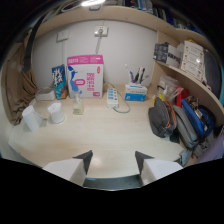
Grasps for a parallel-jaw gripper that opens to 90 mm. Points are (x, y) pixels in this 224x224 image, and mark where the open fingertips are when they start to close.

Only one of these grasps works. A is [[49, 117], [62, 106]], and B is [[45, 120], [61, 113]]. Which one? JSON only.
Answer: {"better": "A", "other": "finger_hits_object"}

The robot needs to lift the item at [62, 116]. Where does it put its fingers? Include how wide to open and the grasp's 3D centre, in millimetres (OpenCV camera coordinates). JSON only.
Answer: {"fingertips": [[48, 115], [63, 108]], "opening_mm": 90, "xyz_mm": [-270, -5, 358]}

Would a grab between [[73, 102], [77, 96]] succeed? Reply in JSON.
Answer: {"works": true}

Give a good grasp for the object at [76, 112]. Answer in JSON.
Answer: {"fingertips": [[71, 101], [83, 97]]}

